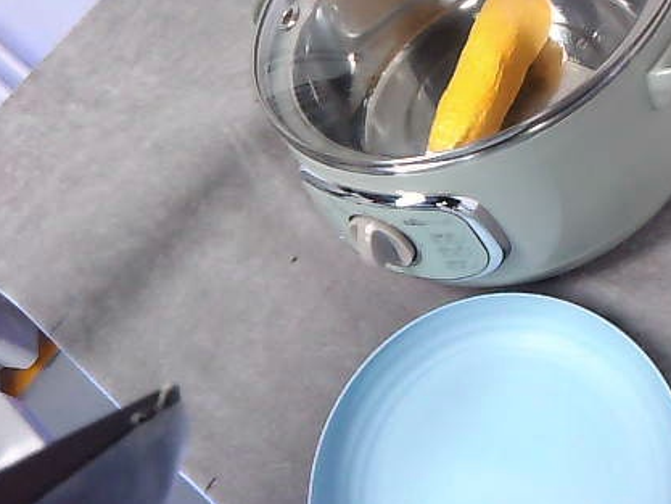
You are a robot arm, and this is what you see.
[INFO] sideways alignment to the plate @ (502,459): Right by 0.032m.
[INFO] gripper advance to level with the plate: 0.206m.
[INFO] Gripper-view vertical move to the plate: Down.
